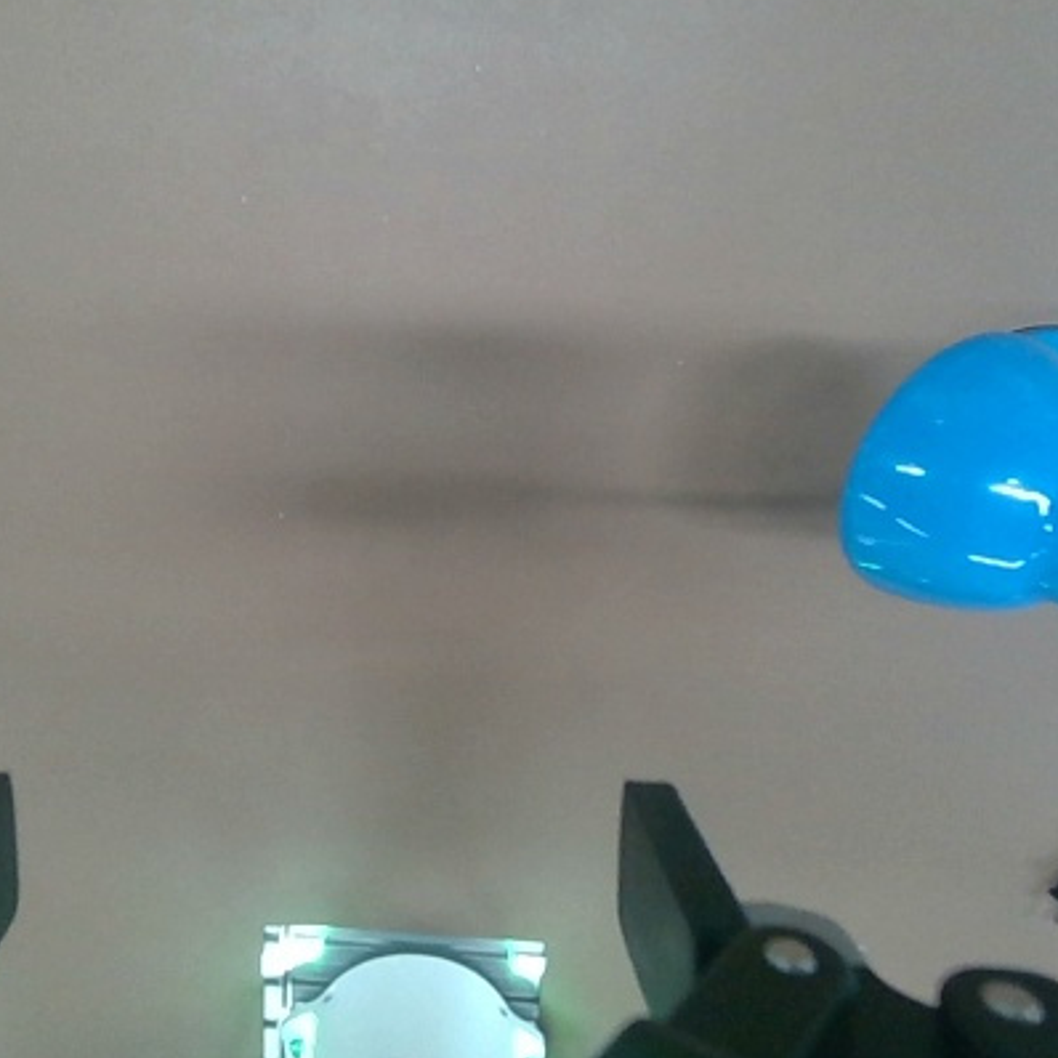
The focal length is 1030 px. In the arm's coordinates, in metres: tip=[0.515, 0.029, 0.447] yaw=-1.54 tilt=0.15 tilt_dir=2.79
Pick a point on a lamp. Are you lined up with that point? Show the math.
Lamp: pixel (1008, 485)
Going straight down, the gripper lands at: (415, 332)
Error right in the image ≈ 0.220 m
Error up in the image ≈ -0.016 m
Image right, in the arm's axes = (cos(yaw), sin(yaw)) = (cos(-1.54), sin(-1.54)) = (0.031, -1.000)
Image up, in the arm's axes = (-sin(yaw), cos(yaw)) = (1.000, 0.031)
Move = error right * image right + error up * image up = 0.220 * (0.031, -1.000) + (-0.016) * (1.000, 0.031) = (-0.009, -0.220) m
Goal = tip + move = (0.515, 0.029) + (-0.009, -0.220) = (0.506, -0.191) m
Distance to move = sqrt((-0.009)^2 + (-0.220)^2) = 0.220 m
Lined up (within 0.02 m)? 0.220 >= 0.02, so no
